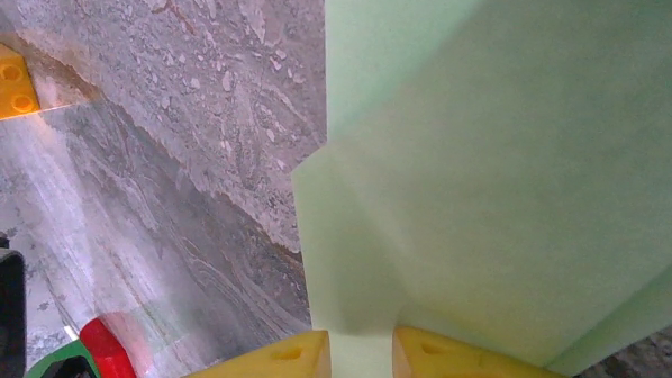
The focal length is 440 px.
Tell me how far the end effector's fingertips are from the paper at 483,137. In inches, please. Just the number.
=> 2.1
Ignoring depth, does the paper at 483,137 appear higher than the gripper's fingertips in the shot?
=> yes
